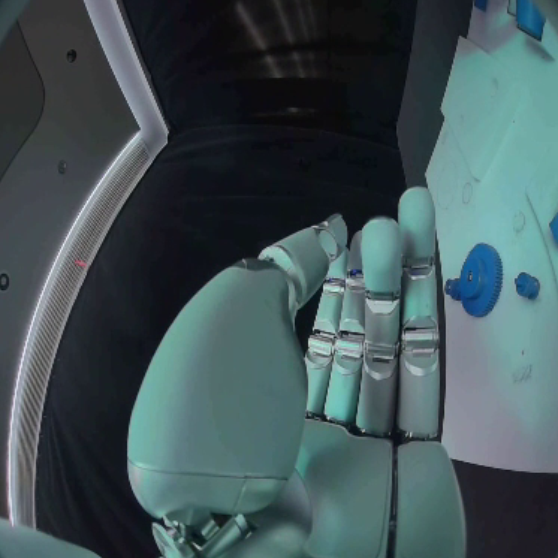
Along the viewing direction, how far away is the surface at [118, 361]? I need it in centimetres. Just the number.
69.2
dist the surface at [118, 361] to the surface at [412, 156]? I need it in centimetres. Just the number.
116.2
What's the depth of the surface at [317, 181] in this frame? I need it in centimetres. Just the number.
88.2
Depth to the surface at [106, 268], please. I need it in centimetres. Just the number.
87.8
